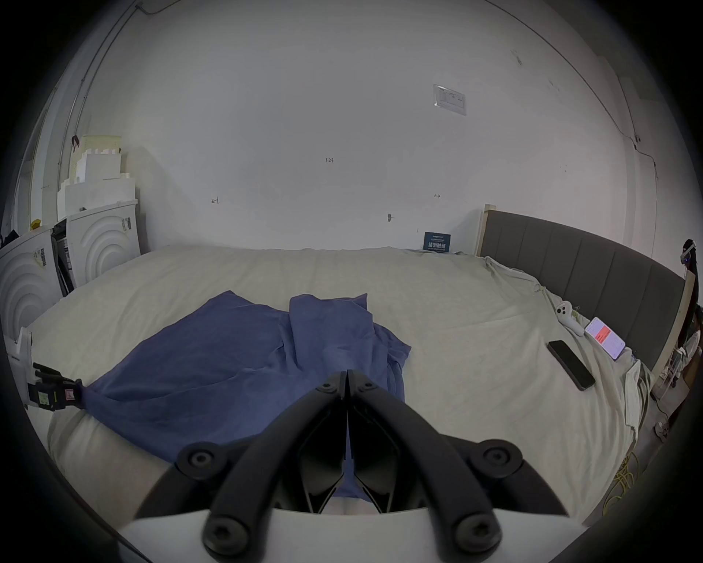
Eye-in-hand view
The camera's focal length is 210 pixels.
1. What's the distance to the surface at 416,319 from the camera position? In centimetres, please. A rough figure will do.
45 cm.
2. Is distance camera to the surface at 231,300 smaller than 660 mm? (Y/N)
Y.
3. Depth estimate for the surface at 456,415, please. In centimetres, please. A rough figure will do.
23 cm.
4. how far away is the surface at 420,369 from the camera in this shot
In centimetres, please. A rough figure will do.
31 cm.
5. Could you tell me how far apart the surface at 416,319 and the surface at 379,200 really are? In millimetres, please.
779 mm.
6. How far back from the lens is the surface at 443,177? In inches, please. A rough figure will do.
40 in.
